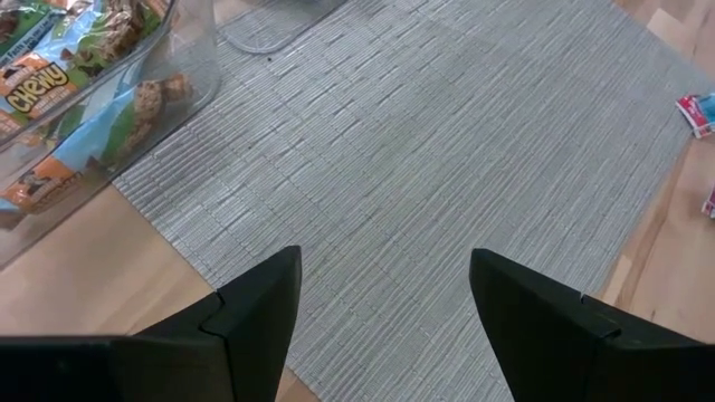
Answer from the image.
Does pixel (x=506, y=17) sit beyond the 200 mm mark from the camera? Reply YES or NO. YES
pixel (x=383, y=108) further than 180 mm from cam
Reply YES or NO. YES
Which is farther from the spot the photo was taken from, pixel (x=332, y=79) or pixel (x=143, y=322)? Pixel (x=332, y=79)
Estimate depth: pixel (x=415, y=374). About 249 mm
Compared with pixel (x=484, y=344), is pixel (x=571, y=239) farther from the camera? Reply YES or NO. YES
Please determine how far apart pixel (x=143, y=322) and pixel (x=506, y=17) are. About 431 mm
